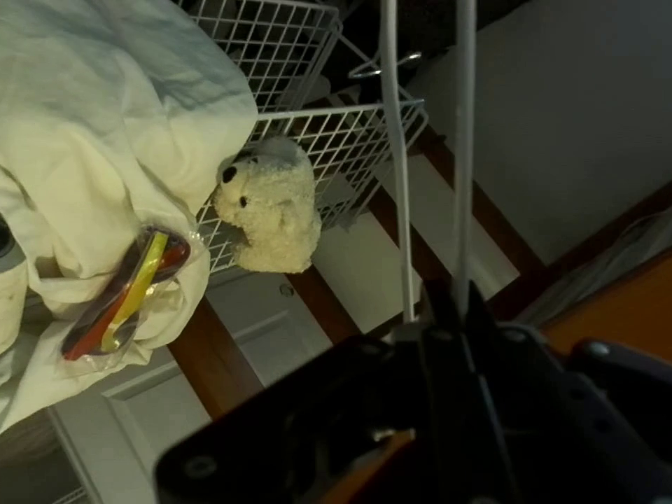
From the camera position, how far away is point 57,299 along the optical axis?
0.392 meters

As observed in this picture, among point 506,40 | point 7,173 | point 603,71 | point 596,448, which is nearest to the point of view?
point 596,448

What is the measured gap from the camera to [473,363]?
0.361 ft

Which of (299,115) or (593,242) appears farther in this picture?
(593,242)

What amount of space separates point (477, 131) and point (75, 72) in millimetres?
1573

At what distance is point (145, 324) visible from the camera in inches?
19.03

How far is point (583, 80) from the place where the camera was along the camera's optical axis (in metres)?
1.452

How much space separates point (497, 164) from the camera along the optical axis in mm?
1720

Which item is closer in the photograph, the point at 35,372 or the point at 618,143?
the point at 35,372

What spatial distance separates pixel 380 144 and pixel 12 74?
0.460 meters

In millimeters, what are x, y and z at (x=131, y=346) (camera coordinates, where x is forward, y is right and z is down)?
(486, -190, 88)

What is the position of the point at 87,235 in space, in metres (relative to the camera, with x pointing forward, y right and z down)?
(0.374, -0.178, -0.012)

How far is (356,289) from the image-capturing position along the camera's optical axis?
146.5 centimetres

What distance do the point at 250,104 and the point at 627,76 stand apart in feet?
4.276

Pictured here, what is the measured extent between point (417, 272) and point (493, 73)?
2.363 ft

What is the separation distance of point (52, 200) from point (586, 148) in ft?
4.915

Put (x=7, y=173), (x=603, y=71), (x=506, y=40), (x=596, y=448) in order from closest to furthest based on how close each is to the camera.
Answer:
(x=596, y=448) < (x=7, y=173) < (x=603, y=71) < (x=506, y=40)

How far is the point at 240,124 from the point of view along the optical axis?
455 mm

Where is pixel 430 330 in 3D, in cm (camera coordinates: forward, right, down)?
(13.0, 2.4, 2.0)

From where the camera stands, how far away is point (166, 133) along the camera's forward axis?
1.309 ft

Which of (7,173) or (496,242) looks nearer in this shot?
(7,173)

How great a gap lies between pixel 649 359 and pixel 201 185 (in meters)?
0.411

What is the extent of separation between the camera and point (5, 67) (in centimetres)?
31.3
